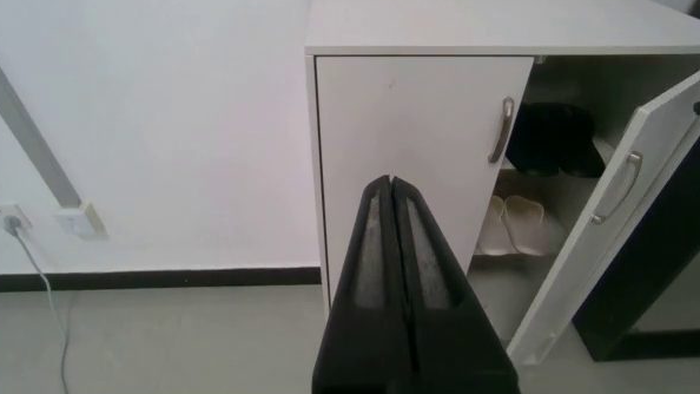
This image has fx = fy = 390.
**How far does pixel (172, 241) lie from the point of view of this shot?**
87.8 centimeters

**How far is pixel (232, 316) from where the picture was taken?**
92.0 centimeters

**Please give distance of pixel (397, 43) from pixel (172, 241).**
72.3 centimeters

